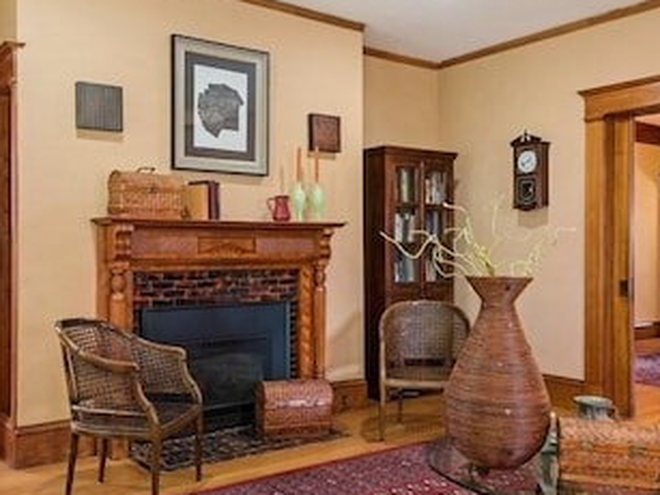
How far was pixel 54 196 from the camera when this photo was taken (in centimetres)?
400

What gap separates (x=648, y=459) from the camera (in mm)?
2362

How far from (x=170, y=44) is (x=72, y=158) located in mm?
966

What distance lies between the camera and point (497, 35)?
18.8ft

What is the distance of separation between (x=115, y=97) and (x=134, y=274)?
1.03 meters

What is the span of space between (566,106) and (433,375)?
2.37 metres

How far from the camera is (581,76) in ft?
17.7

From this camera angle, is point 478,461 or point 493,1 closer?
point 478,461

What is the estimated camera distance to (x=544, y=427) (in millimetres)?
2508

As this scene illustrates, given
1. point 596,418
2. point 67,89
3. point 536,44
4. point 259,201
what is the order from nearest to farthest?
point 596,418, point 67,89, point 259,201, point 536,44

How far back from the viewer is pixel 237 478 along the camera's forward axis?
142 inches

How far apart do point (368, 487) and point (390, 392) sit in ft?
6.81

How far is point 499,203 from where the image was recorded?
591cm

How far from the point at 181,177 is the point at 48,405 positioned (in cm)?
154

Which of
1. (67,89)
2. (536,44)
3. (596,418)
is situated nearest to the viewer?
(596,418)

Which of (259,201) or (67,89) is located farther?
(259,201)

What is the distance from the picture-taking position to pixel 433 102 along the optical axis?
21.2 feet

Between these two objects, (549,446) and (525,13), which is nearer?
(549,446)

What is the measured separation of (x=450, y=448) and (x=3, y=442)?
2.74m

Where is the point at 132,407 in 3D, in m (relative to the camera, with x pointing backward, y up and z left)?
(-3.21, -0.74, 0.91)

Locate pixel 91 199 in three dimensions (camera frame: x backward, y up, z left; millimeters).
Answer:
(-4136, 269, 1383)

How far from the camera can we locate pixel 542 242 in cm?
558

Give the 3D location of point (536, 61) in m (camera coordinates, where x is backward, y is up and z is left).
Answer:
(-5.72, 1.42, -1.60)
